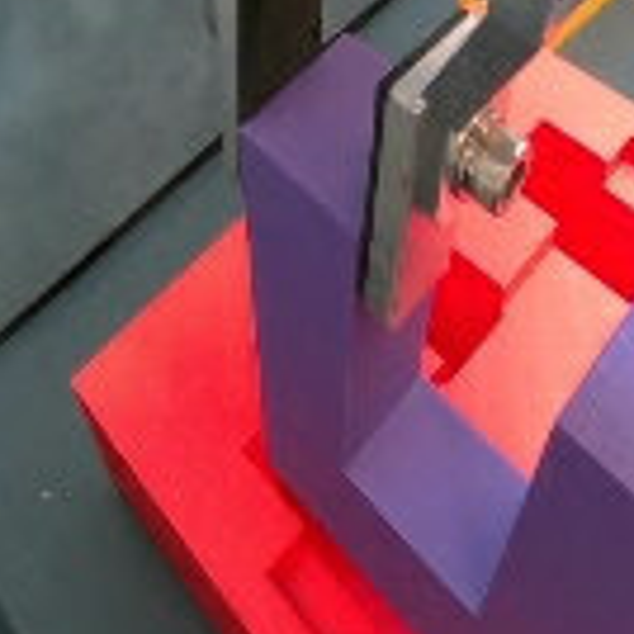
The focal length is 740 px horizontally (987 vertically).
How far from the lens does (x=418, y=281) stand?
143mm

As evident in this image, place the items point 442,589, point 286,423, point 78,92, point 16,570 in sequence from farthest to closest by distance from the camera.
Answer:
1. point 78,92
2. point 16,570
3. point 286,423
4. point 442,589

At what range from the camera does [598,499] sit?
12.2 cm

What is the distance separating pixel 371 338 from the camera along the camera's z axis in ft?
0.553

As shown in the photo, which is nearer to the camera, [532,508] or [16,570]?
[532,508]

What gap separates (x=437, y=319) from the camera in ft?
1.041

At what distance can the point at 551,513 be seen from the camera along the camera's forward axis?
0.438ft

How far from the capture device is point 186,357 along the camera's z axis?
0.268 meters

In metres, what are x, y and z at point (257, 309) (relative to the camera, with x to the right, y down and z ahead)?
(-0.015, -0.001, 0.186)

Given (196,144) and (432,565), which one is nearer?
(432,565)

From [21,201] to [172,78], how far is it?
0.302ft

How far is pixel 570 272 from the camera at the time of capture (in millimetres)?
288

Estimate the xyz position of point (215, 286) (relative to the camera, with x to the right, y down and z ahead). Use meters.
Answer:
(-0.039, -0.009, 0.285)

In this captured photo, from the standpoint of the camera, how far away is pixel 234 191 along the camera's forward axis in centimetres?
38.9

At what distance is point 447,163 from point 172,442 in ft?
0.511

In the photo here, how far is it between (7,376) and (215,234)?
11.3 cm

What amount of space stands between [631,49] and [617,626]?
0.346 metres

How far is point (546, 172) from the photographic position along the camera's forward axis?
1.085 ft

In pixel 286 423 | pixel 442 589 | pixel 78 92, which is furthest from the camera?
pixel 78 92

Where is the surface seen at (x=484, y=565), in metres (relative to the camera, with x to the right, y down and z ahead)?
(0.042, 0.046, 0.184)

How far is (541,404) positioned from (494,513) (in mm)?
77

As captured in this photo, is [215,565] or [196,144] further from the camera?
[196,144]

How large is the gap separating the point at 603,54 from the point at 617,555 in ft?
1.129
